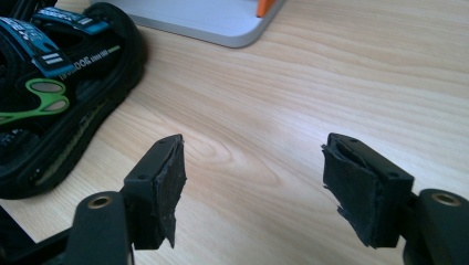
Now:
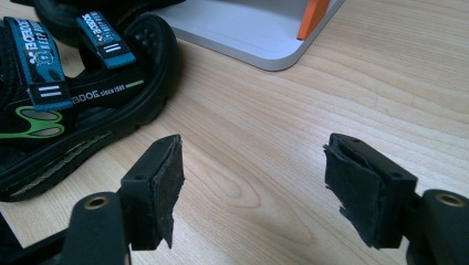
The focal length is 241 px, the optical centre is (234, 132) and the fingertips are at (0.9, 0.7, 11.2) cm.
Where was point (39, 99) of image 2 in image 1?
[46, 66]
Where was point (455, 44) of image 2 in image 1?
[391, 11]
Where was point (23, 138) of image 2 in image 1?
[37, 116]
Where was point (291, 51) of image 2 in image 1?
[251, 27]
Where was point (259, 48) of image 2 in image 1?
[219, 27]
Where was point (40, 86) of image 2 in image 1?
[42, 55]
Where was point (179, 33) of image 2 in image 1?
[136, 20]
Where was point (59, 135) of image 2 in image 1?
[66, 109]
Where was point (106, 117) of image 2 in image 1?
[98, 87]
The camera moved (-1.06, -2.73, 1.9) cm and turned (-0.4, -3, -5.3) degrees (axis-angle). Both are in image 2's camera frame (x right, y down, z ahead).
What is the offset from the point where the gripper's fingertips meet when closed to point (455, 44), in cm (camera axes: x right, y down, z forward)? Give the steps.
Match in image 1: (391, 11)
Lens distortion: small
Without the rotation = (391, 11) rotated by (0.4, 3, 5.3) degrees = (421, 20)
Disparity in x = 421 − 455 = -34 px
Pixels from centre = 421 − 234 = 187 px
Depth = (focal length × move right − pixels from centre × move ahead) / disparity = (241 × (-1.06) − 187 × 1.9) / (-34) = (-255.46 − 355.3) / (-34) = -610.76 / (-34) = 18.0 cm
Right of the camera = (x − centre x) × depth / focal length = (455 − 234) × 18.0 / 241 = 16.5 cm
Down from the camera = (y − centre y) × depth / focal length = (44 − 132) × 18.0 / 241 = -6.6 cm
Offset = (right, down, depth) − fingertips = (16.5, -6.6, 18.0) − (0.9, 0.7, 11.2) = (15.6, -7.3, 6.8) cm
Would the fingertips close on that exact spot? no
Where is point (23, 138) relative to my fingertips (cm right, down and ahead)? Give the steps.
Match in image 1: (37, 116)
Lens distortion: small
Without the rotation = (37, 116) rotated by (0.4, 3, 5.3) degrees = (59, 98)
Disparity in y = 98 − 138 = -40 px
Pixels from centre = 98 − 132 = -34 px
Depth = (focal length × move down − pixels from centre × move ahead) / disparity = (241 × (-2.73) − (-34) × 1.9) / (-40) = (-657.93 − (-64.6)) / (-40) = -593.33 / (-40) = 14.8 cm
Right of the camera = (x − centre x) × depth / focal length = (23 − 234) × 14.8 / 241 = -13.0 cm
Down from the camera = (y − centre y) × depth / focal length = (138 − 132) × 14.8 / 241 = 0.4 cm
Offset = (right, down, depth) − fingertips = (-13.0, 0.4, 14.8) − (0.9, 0.7, 11.2) = (-13.9, -0.3, 3.6) cm
Would the fingertips close on that exact spot? no
